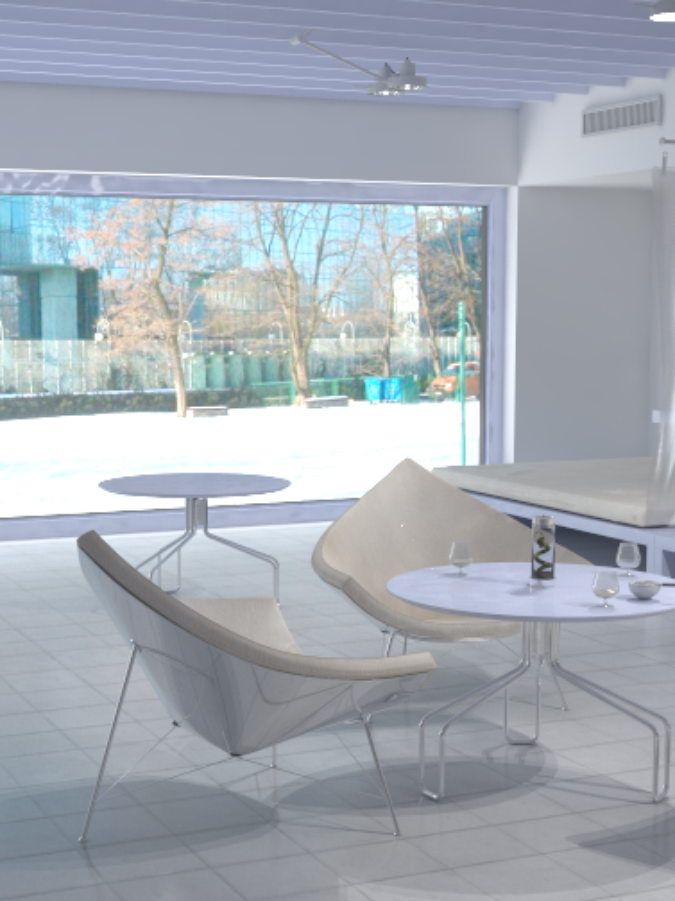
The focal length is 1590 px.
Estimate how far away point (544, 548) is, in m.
4.269
